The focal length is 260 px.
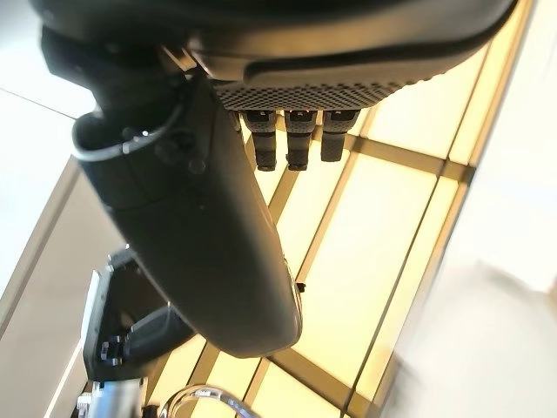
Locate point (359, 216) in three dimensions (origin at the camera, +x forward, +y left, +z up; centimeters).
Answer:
(74.8, -23.4, 0.2)

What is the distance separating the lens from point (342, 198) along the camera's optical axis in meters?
0.776

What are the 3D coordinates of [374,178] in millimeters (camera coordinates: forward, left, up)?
(762, -281, 110)

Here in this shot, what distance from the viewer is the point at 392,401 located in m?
0.556

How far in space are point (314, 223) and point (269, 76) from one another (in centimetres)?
73.4

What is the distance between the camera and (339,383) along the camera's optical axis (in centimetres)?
65.4

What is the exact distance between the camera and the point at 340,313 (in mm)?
699

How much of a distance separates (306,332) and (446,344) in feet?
1.089

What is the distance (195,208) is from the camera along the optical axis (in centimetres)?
5.3

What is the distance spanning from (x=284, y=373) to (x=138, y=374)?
538mm

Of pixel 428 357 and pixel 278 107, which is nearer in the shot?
pixel 278 107

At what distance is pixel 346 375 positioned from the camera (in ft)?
2.162

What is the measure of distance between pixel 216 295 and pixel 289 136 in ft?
0.385

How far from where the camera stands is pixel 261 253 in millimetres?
68

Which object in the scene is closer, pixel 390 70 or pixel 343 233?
pixel 390 70

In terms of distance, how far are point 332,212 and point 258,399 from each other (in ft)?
1.767

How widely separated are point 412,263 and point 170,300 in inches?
28.26

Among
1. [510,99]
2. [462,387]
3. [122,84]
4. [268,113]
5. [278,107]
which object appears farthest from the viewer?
[510,99]

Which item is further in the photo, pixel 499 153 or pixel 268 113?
pixel 499 153

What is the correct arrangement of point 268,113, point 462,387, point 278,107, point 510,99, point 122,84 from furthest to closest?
point 510,99 → point 462,387 → point 268,113 → point 278,107 → point 122,84

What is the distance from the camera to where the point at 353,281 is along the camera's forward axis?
0.710 m

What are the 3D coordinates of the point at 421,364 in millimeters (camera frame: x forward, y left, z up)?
(524, -286, -293)

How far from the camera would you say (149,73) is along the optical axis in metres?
0.045
